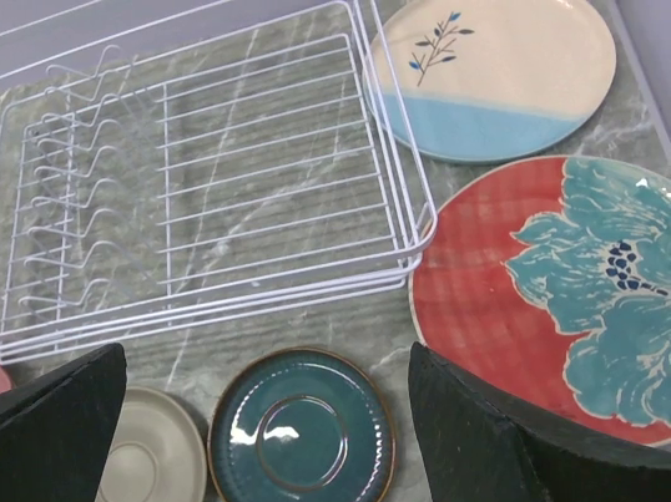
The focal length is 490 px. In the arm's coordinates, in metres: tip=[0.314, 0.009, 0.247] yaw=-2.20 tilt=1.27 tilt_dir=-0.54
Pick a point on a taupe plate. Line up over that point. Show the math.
Taupe plate: pixel (149, 501)
Spot straight below the gripper: (361, 436)
Offset right in the picture ≈ -0.166 m
Offset up in the picture ≈ -0.047 m
Picture right, in the arm's axes = (cos(yaw), sin(yaw)) = (cos(-2.20), sin(-2.20)) = (-0.589, -0.808)
Picture up, in the arm's axes = (-sin(yaw), cos(yaw)) = (0.808, -0.589)
Move = offset right × picture right + offset up × picture up = -0.166 × (-0.589, -0.808) + (-0.047) × (0.808, -0.589) = (0.060, 0.162) m
Target = tip + move = (0.314, 0.009) + (0.060, 0.162) = (0.374, 0.171) m
Length of the move = √(0.060² + 0.162²) = 0.173 m
Lined up before the move (within 0.02 m)? 0.173 ≥ 0.02, so no
